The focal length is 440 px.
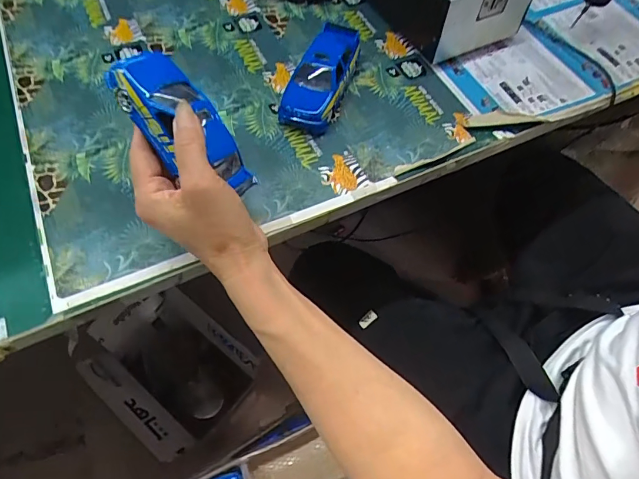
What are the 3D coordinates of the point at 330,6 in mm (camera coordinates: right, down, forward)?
(14, -277, 527)

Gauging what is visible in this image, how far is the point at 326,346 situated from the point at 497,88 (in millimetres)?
343

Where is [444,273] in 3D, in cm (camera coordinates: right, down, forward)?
(31.4, 8.6, 111.2)

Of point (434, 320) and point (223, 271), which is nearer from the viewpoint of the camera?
point (223, 271)

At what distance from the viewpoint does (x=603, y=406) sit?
36.8 cm

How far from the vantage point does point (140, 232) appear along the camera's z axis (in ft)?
1.241

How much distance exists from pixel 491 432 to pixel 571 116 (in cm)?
33.4

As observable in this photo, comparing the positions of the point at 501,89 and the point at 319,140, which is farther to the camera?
the point at 501,89

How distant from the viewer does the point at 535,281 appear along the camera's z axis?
570 mm

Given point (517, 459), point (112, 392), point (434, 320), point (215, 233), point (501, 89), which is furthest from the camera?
point (112, 392)

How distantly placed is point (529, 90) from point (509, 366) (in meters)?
0.296

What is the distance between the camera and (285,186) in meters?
0.411

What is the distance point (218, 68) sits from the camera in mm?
475

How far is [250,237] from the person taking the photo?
0.321 metres

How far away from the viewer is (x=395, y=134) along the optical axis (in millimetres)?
440

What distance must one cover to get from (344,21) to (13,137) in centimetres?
37.4

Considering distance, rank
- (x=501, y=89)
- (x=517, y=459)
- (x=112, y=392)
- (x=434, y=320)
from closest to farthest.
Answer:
(x=517, y=459)
(x=501, y=89)
(x=434, y=320)
(x=112, y=392)

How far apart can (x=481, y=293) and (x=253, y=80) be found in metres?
0.883

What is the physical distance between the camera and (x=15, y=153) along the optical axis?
43.2 cm

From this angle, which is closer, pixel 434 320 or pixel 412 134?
pixel 412 134

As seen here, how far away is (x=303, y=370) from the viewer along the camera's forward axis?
311 millimetres

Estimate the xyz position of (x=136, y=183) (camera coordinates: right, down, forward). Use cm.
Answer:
(-13.2, -4.0, 32.1)

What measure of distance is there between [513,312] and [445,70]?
0.964 feet
